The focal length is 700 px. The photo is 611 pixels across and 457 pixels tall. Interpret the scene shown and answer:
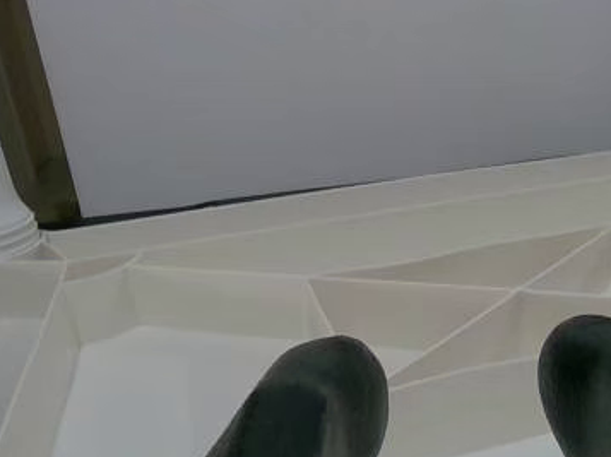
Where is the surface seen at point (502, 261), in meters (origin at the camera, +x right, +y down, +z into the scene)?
(0.097, 0.016, 0.337)

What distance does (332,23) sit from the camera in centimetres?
53.1

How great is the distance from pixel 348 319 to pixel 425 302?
0.116ft

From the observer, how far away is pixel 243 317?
0.31 metres

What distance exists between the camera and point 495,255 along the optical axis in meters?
0.34

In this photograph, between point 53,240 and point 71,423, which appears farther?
point 53,240

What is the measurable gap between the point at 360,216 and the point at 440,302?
8.5cm

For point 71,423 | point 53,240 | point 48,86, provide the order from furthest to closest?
point 48,86 > point 53,240 > point 71,423

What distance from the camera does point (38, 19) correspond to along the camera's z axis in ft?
1.73

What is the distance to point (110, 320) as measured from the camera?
12.92 inches

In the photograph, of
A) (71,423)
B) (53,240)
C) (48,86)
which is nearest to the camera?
(71,423)

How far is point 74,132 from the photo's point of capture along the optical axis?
1.840 feet

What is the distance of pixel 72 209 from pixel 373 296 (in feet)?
1.15

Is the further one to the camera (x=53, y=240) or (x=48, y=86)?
(x=48, y=86)

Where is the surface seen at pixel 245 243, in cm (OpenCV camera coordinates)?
(-2.9, 0.8, 35.9)

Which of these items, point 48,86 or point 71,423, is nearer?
point 71,423

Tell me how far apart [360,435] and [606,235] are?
290 millimetres

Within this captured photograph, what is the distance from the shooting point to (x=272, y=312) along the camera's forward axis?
30.8 cm

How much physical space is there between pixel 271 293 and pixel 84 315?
8.7 centimetres

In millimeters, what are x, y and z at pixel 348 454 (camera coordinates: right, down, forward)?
(5, 26, 81)

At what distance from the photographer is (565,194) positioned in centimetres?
38.3

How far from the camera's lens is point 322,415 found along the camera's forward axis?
0.07 metres

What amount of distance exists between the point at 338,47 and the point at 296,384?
1.591 ft
